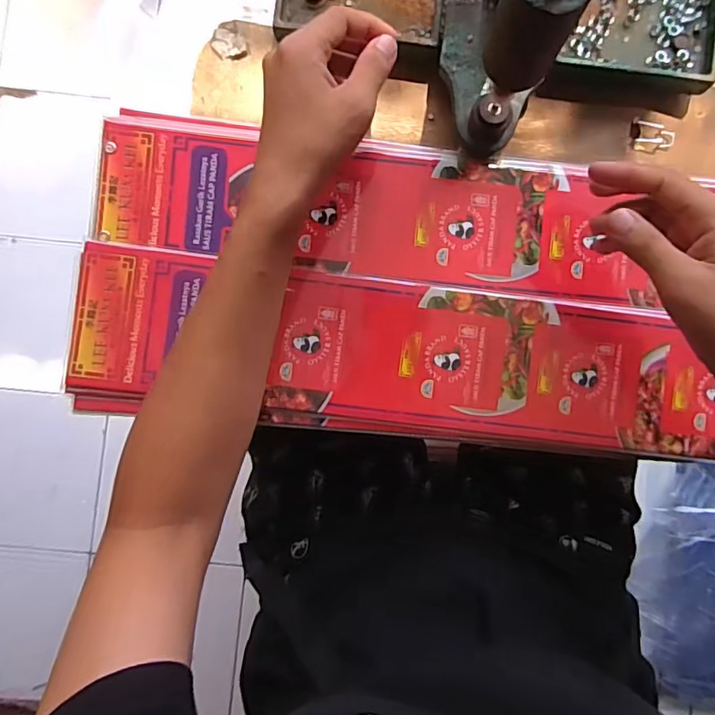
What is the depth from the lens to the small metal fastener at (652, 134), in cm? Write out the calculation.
Edges: (630, 136), (675, 136)
Real size across the view ≈ 3.8 cm
Apparent size = 675 - 630 = 45 px
Focal length ≈ 530 px
Distance = focal length * real size / apparent size = 530 * 3.8 / 45 = 44.8 cm
